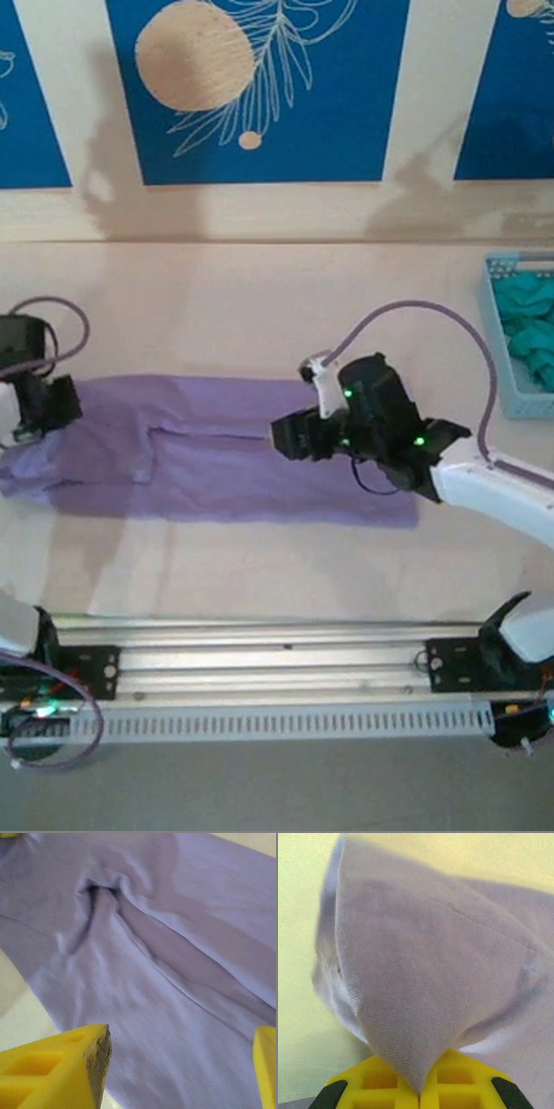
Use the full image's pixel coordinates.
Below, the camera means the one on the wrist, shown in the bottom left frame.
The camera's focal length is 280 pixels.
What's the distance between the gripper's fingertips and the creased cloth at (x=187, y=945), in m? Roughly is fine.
0.17 meters.

